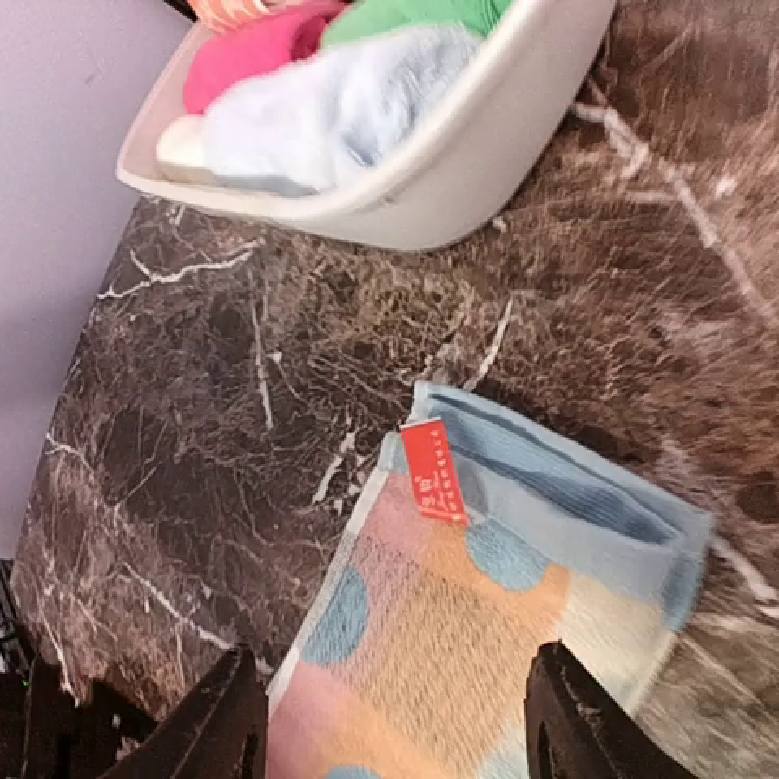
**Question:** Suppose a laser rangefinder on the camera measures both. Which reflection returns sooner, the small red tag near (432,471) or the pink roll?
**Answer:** the small red tag

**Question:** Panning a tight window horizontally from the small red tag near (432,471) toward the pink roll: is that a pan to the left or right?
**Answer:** left

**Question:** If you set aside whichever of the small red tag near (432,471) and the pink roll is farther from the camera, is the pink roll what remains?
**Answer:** no

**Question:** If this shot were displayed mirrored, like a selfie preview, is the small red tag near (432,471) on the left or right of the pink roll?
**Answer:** left

